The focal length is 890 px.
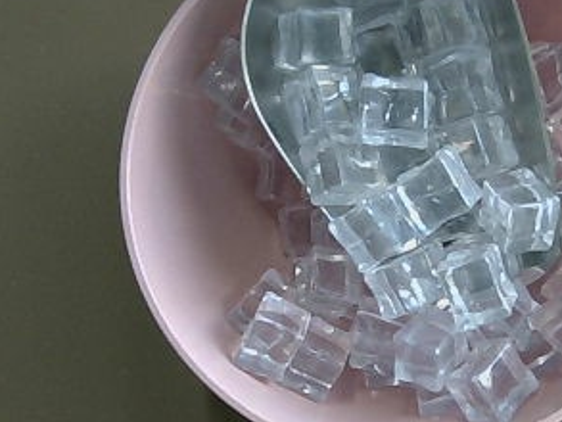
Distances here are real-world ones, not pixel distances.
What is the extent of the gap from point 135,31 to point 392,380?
20.7 cm

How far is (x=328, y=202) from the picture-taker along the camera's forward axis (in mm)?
324

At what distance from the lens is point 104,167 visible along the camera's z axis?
433 millimetres

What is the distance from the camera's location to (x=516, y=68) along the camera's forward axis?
309 millimetres

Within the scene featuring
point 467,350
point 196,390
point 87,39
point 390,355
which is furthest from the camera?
point 87,39

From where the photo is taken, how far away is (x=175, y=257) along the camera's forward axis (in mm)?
341

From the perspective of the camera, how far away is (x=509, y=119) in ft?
1.028

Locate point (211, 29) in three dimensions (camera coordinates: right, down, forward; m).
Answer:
(-0.025, -0.067, 0.347)

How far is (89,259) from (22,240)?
33 millimetres

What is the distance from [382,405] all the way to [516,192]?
104 millimetres

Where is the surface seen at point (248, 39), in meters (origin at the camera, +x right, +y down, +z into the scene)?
(-0.011, -0.060, 0.324)

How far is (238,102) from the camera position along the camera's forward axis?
36.4cm

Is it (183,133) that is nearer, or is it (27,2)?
(183,133)

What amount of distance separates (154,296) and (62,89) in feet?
0.533

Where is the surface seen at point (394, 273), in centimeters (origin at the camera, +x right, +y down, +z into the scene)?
(4.0, 2.2, 31.7)

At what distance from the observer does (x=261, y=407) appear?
312mm

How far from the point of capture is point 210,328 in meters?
0.341

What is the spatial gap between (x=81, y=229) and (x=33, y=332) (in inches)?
2.07

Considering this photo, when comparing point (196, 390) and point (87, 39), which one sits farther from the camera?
point (87, 39)

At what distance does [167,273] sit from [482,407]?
0.124 meters

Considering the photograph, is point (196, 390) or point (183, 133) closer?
point (183, 133)

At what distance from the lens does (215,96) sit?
0.364 m

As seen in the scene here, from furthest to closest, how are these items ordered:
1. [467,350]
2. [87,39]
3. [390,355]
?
[87,39] → [390,355] → [467,350]
